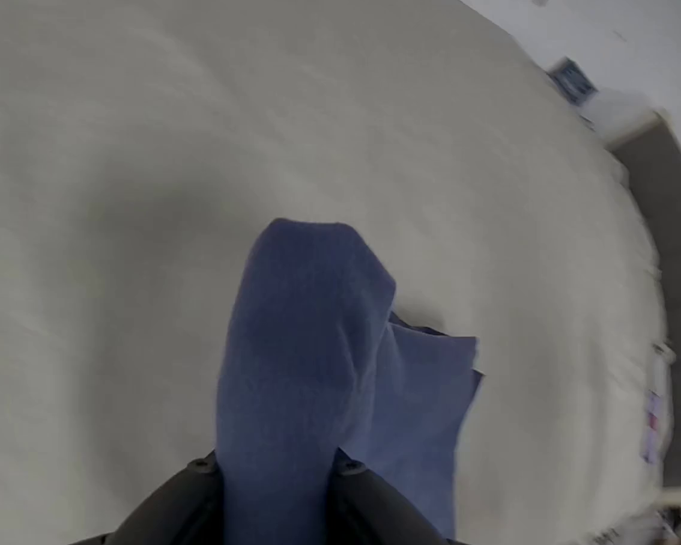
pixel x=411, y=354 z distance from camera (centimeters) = 22.5
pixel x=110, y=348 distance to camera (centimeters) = 14.2
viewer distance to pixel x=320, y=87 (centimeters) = 26.8
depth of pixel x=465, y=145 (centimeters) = 36.1
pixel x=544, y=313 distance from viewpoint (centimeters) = 35.9
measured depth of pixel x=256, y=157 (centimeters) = 21.6
